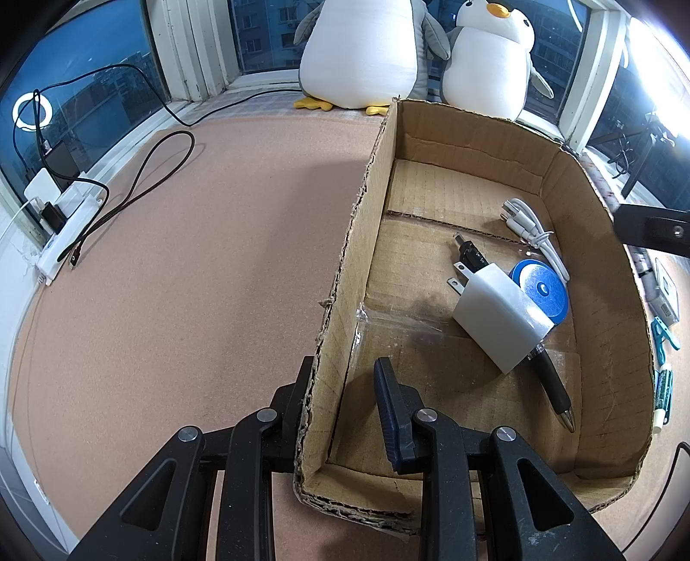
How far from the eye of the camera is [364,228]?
4.87 inches

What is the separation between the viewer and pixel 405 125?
19.3 cm

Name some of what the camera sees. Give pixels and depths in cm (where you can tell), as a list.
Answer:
- white cable (531,228)
- open cardboard box (358,241)
- blue round tape (541,289): 13.7 cm
- black pen (552,380): 10.7 cm
- white plug adapter (500,317): 10.7 cm

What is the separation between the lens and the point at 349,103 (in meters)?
0.278

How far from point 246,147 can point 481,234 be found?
0.251 metres

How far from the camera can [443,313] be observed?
14.5 centimetres

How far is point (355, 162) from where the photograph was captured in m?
0.222

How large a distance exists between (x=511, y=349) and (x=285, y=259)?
0.470 ft

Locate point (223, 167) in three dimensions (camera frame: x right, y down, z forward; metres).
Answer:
(-0.126, -0.130, 0.229)

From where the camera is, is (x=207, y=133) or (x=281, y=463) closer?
(x=281, y=463)

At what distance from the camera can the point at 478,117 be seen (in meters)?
0.167

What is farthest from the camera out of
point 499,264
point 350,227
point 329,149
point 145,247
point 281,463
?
point 329,149

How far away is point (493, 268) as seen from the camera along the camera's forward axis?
0.118 metres

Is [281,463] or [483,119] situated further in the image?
[483,119]

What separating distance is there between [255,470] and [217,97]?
591mm

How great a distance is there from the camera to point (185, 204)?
0.205m

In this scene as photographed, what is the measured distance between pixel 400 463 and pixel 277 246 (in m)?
0.151

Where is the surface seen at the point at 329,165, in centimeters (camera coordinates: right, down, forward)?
(-1.5, -11.7, 22.1)
